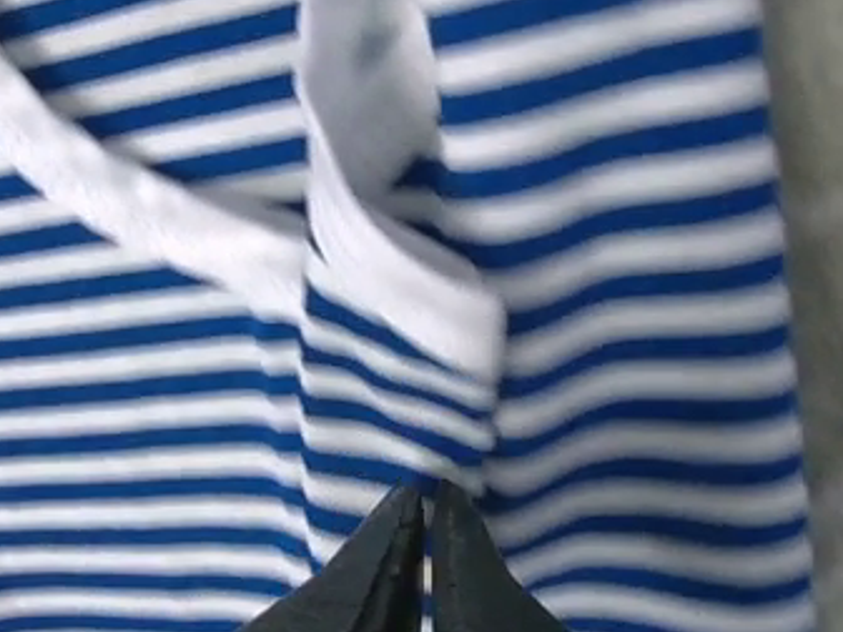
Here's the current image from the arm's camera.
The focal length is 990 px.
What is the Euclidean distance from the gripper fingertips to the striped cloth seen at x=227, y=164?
Approx. 6 cm
